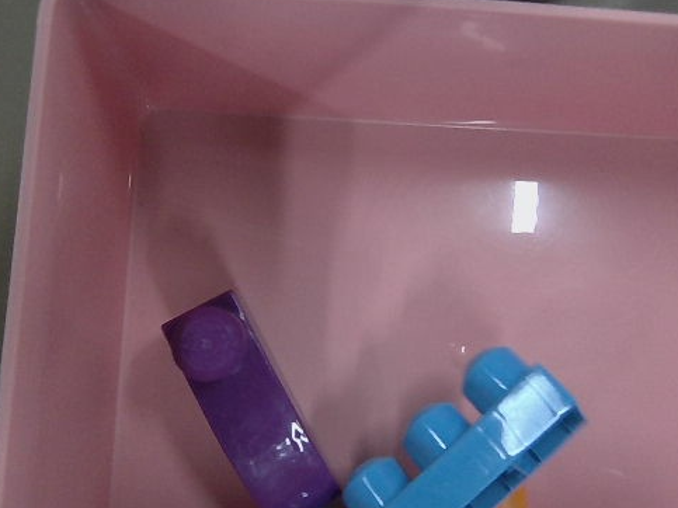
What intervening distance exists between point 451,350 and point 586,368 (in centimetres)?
6.5

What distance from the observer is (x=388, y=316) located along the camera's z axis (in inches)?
11.79

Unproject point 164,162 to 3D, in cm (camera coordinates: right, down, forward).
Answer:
(-8.0, -4.2, 29.9)

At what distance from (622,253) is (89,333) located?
0.24 meters

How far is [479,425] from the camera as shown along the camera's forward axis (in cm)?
21.7

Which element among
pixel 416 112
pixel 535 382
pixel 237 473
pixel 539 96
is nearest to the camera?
pixel 535 382

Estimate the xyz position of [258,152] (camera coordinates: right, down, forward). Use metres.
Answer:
(-0.037, -0.048, 0.304)

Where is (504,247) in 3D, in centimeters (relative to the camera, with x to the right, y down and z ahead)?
(7.8, -0.3, 30.9)

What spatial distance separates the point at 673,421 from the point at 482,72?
186mm

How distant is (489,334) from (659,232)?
100 millimetres

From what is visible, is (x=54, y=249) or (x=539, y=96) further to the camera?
(x=539, y=96)

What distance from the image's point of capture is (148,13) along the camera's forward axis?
0.765 ft

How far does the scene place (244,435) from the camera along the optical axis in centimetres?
26.1

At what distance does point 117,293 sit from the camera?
0.28 metres

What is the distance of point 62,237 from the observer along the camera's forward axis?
0.23 m

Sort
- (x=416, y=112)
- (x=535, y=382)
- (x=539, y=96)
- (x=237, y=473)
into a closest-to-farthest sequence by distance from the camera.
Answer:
(x=535, y=382) → (x=237, y=473) → (x=539, y=96) → (x=416, y=112)

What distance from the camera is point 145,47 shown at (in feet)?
0.84

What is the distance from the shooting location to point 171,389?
0.29 meters

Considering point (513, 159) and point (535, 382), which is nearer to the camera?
point (535, 382)

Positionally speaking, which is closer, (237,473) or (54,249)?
(54,249)

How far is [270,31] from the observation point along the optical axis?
0.795 ft

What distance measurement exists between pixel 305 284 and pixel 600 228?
0.476 ft

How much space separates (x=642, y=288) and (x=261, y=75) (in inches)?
8.04
